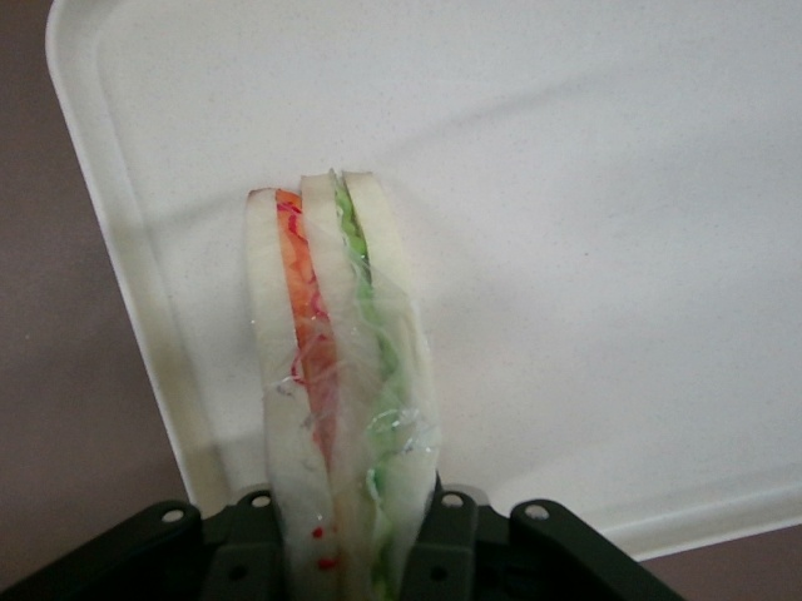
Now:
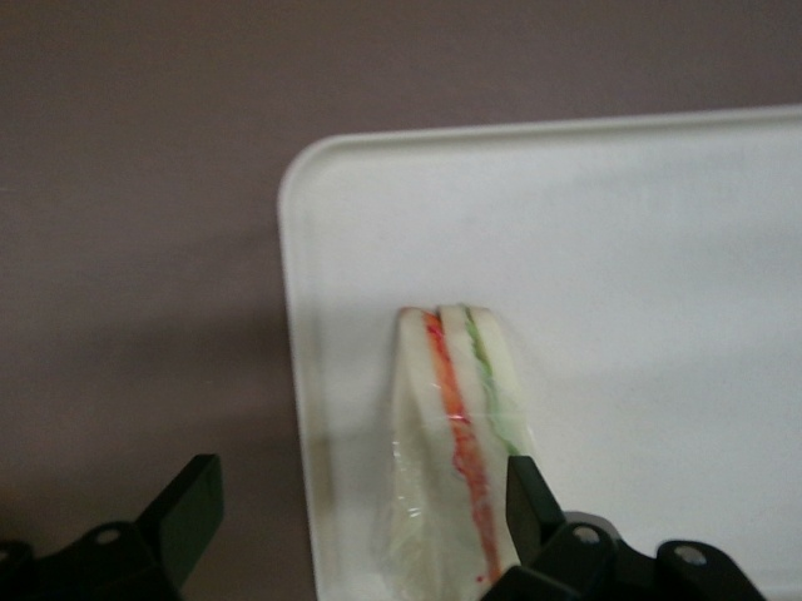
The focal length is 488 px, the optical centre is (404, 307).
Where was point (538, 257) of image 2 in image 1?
[419, 91]
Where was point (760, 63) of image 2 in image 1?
out of view
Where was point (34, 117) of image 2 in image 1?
out of view
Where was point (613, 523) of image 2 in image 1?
[581, 429]
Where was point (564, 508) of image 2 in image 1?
[515, 420]
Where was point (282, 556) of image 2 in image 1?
hidden
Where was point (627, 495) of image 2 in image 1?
[592, 389]
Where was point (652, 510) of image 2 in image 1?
[628, 403]
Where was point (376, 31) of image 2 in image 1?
out of view
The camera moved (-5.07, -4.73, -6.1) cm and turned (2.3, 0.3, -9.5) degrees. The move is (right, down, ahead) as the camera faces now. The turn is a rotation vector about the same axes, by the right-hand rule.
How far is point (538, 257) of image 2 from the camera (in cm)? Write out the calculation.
Same point in image 1: (419, 91)
Lens distortion: small
With the camera's turn undone = (419, 91) rotated by (-2.3, -0.3, 9.5) degrees = (449, 119)
Disparity in y = 119 − 257 = -138 px
Pixels from centre = 119 − 307 = -188 px
Depth = (focal length × move down − pixels from centre × move ahead) / disparity = (488 × (-4.73) − (-188) × (-6.1)) / (-138) = (-2308.24 − 1146.8) / (-138) = -3455.04 / (-138) = 25.0 cm
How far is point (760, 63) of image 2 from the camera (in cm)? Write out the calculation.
Same point in image 1: out of view, so can't triangulate
Depth by eye ≈ 23.9 cm
